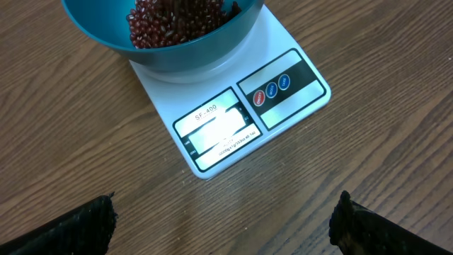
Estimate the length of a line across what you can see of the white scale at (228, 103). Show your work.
True size: about 15.1 cm
Edges: (164, 124), (297, 44)
Apparent size = sqrt((297 - 164)^2 + (124 - 44)^2) = 155 px
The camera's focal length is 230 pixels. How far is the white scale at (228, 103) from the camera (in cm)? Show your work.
Distance from the camera = focal length * true size / apparent size = 230 * 15.1 / 155 = 22.4 cm
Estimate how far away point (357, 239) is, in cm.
8.1
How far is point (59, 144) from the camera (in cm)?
24.9
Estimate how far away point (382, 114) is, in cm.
22.0
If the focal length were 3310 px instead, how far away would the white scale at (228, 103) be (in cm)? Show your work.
Distance from the camera = focal length * true size / apparent size = 3310 * 15.1 / 155 = 322.5 cm
